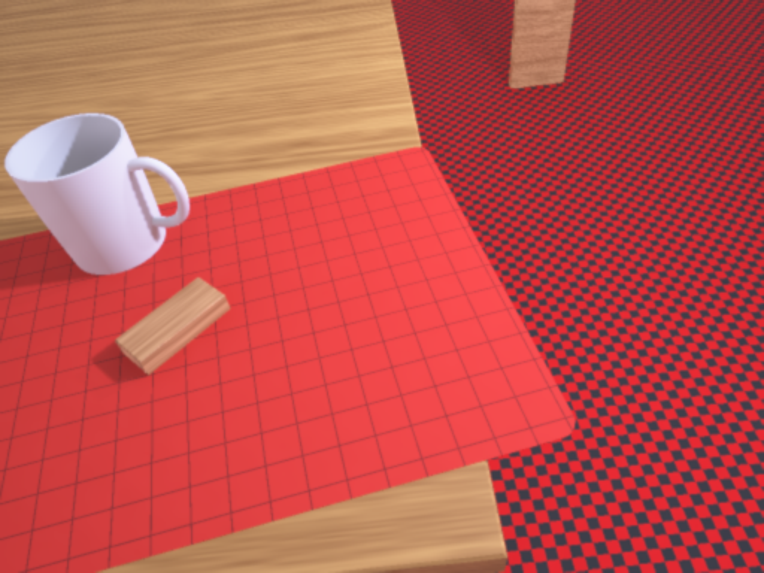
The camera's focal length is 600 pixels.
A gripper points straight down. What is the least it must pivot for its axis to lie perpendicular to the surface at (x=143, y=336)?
approximately 0°

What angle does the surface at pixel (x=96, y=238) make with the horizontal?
approximately 87°

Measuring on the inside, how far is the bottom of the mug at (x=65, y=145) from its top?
approximately 4.2 inches

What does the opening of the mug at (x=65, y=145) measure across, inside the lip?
approximately 3.6 inches

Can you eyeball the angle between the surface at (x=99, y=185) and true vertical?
approximately 1°

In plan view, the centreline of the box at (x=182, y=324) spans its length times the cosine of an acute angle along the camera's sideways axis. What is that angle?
approximately 50°

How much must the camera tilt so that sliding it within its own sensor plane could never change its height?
approximately 43°

